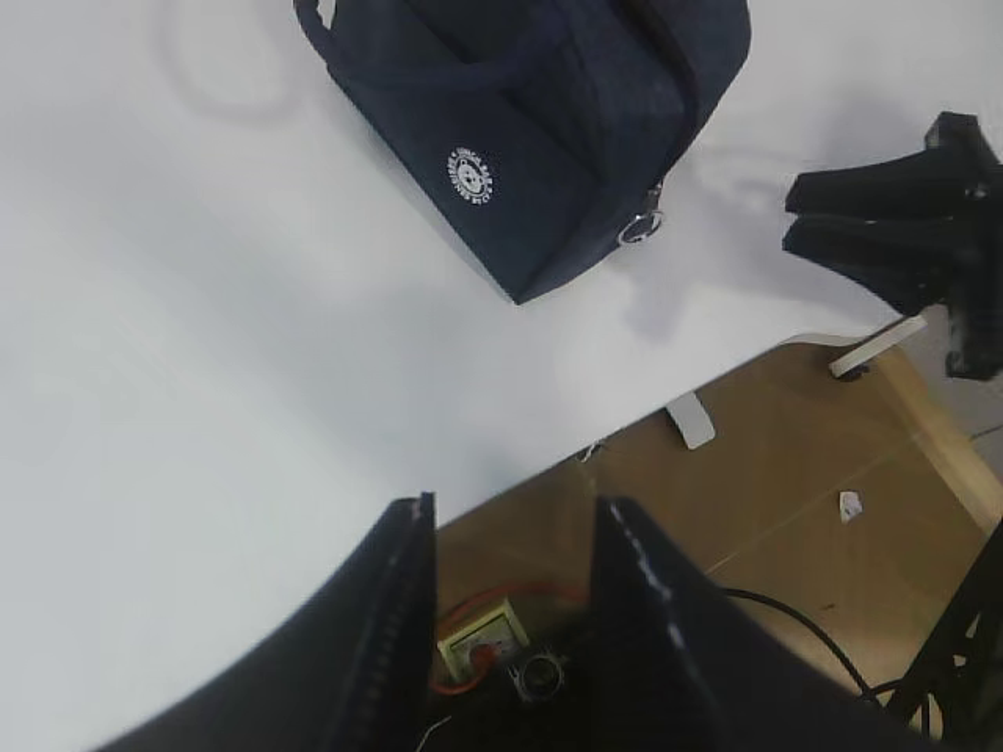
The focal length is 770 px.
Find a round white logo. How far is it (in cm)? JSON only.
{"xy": [469, 174], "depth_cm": 44.4}
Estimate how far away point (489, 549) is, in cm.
118.3
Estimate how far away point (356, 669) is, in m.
0.073
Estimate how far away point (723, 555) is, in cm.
127.2
